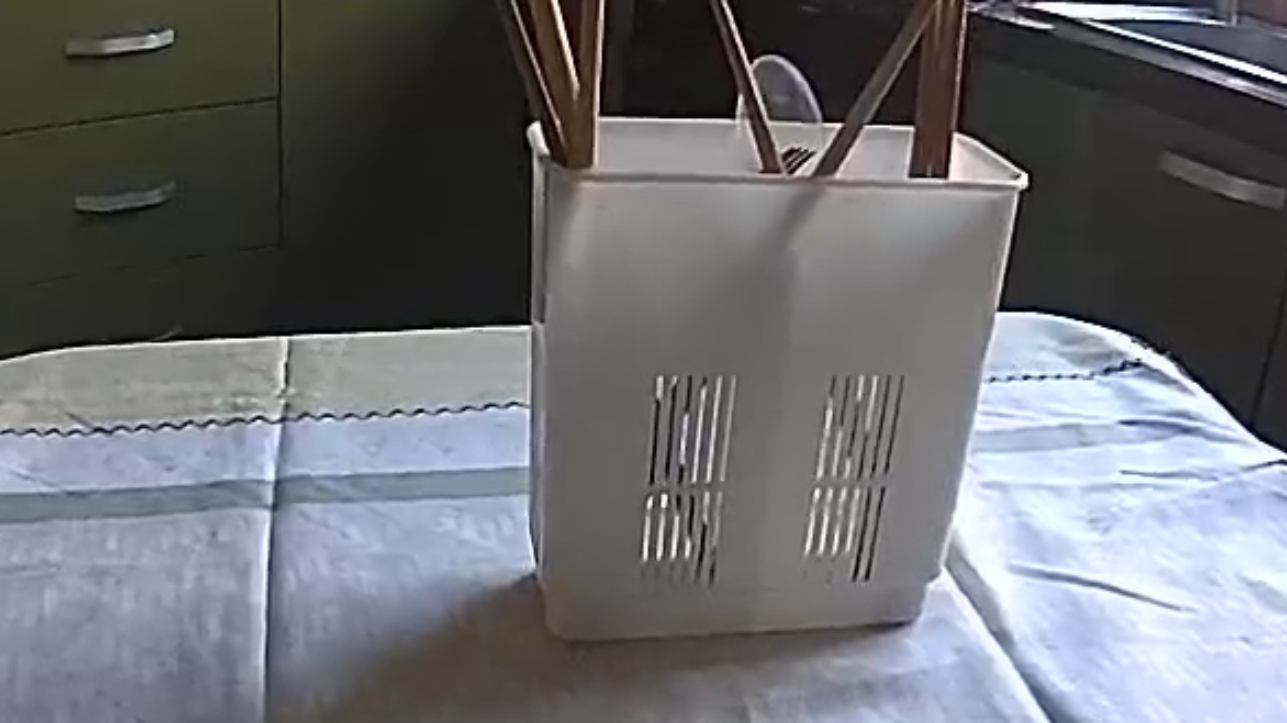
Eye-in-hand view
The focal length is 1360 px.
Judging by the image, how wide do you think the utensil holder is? 14.0 cm
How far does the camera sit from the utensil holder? 39.8 cm
